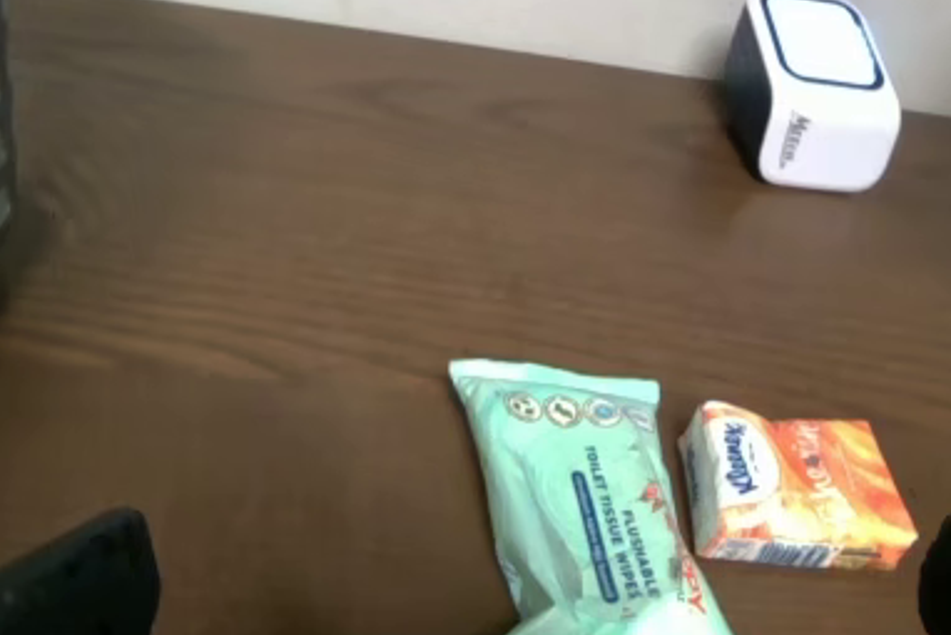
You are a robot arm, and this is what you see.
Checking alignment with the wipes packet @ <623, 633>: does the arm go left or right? right
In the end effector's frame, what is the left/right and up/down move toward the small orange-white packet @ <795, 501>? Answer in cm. right by 9.0 cm and down by 12.0 cm
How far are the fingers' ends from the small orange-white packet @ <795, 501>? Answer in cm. 20.7 cm
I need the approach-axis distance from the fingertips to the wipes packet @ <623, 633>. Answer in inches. 3.6 in
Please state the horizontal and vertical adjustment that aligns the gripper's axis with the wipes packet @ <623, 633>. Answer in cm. right by 2.6 cm and down by 12.2 cm
